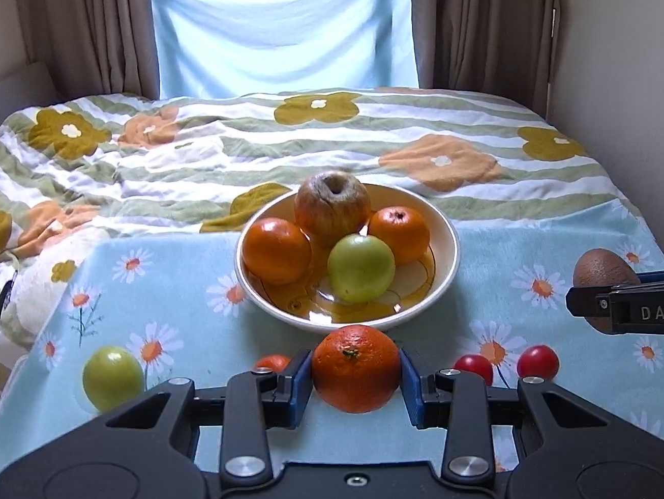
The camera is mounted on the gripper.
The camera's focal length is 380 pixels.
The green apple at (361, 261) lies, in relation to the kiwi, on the left side of it in the image.
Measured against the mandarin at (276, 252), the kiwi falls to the right in the image.
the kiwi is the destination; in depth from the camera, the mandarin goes closer
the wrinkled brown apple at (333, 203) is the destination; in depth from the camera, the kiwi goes farther
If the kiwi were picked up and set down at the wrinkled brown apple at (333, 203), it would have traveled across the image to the left.
